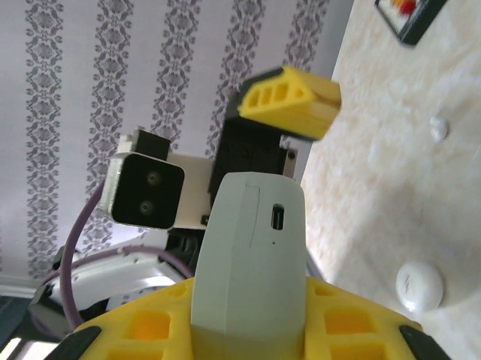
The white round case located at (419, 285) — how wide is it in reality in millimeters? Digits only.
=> 46
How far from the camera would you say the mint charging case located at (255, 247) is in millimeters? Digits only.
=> 70
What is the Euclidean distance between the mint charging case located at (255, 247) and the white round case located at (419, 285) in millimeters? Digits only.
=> 286
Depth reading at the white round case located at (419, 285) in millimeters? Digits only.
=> 284
